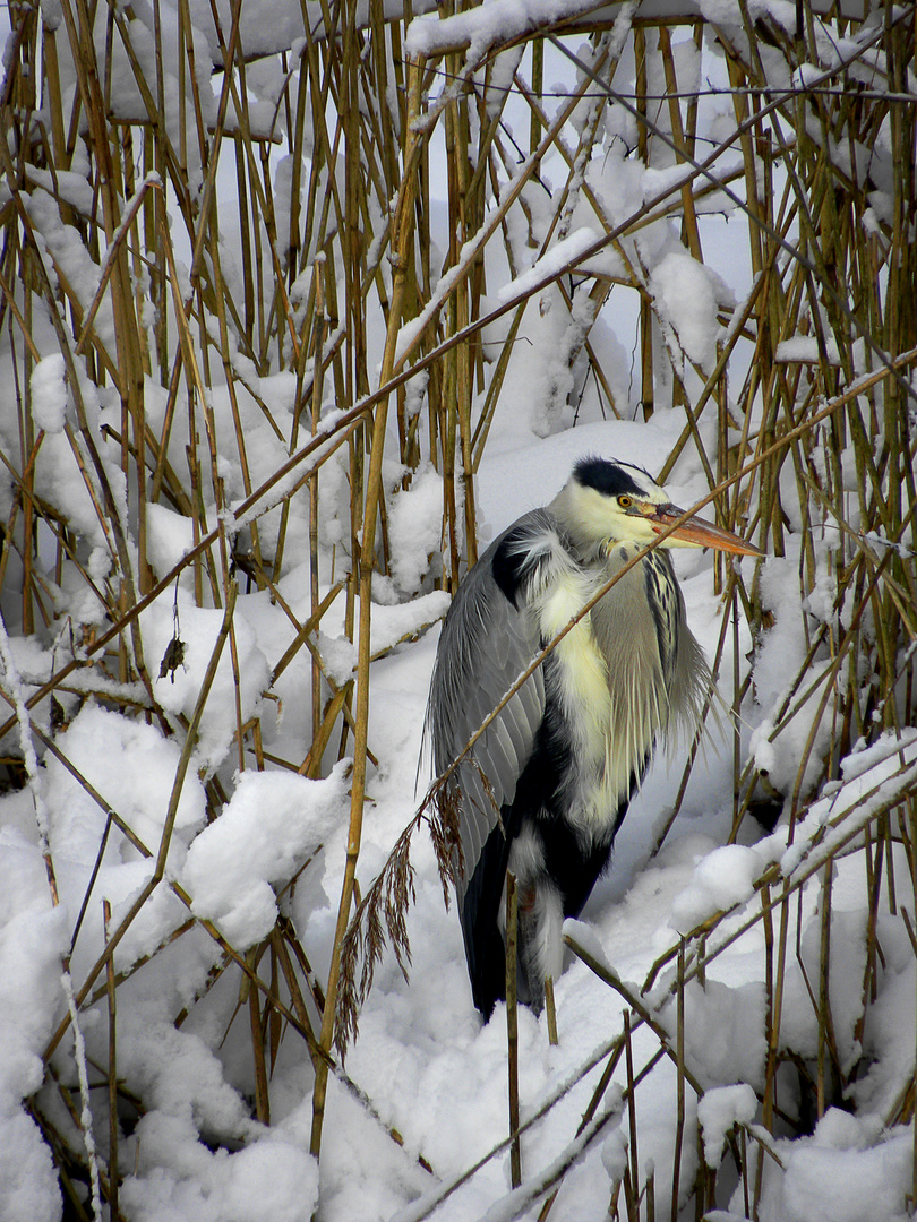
Input: Let me know the depth of the grey heron. Reply in plain English.
Output: Along the camera's viewing axis, the grey heron is 1140mm out.
Input: please estimate depth for the spot at pixel (879, 199)
Reply in plain English.
Output: The distance from the camera to the spot at pixel (879, 199) is 936mm.
Input: Please estimate how far the grey heron at pixel (560, 706) lies from the spot at pixel (879, 199). Reply in plain English.
Output: The straight-line distance between the grey heron at pixel (560, 706) and the spot at pixel (879, 199) is 549mm.
